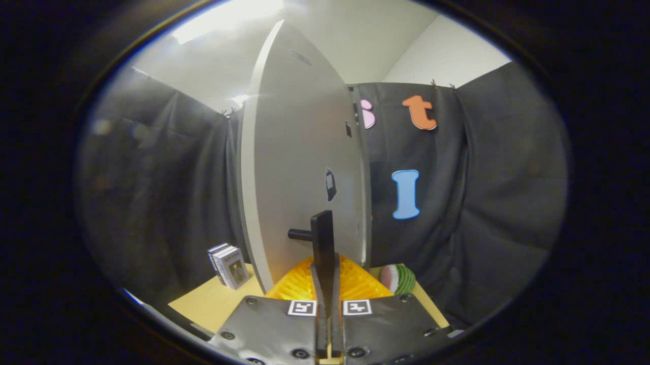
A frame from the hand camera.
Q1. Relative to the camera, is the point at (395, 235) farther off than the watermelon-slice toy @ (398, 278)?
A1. yes

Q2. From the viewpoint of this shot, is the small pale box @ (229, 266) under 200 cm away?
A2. yes

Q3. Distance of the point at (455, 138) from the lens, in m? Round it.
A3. 0.77 m

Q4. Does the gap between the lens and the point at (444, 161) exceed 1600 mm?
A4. no

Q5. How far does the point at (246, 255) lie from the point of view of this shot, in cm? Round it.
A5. 101 cm

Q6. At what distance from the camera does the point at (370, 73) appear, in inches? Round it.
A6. 61 in

